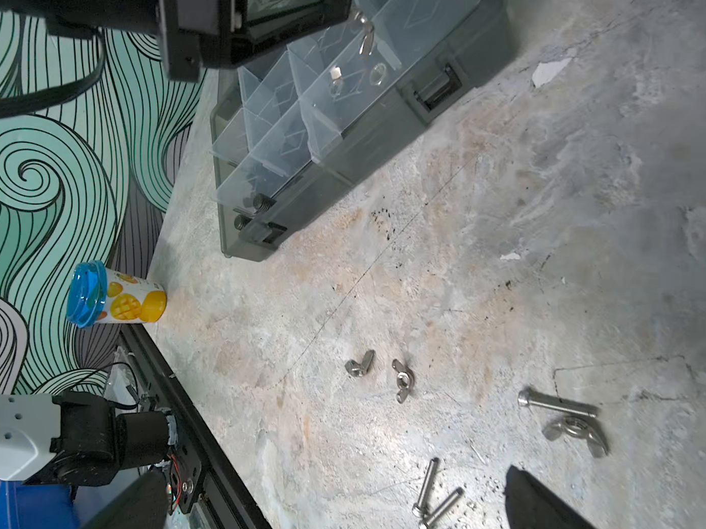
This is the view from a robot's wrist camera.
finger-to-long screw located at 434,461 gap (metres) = 0.157
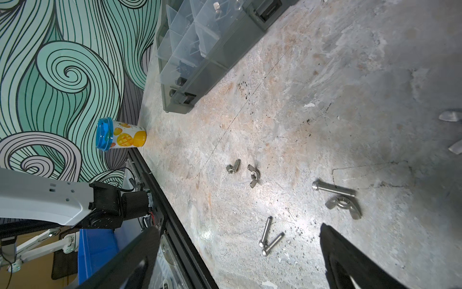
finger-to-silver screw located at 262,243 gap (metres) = 0.128
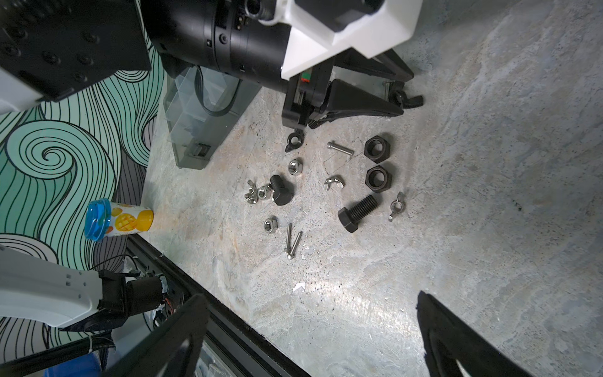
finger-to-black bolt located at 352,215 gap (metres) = 0.138
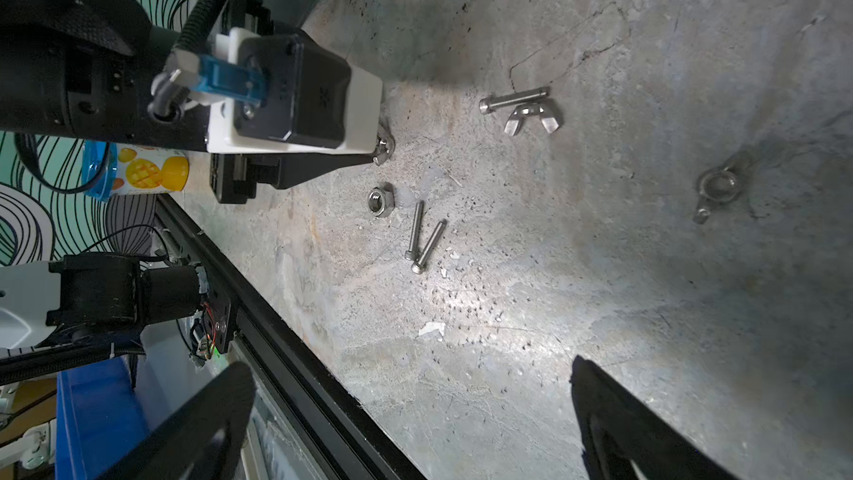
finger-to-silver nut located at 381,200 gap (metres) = 0.148
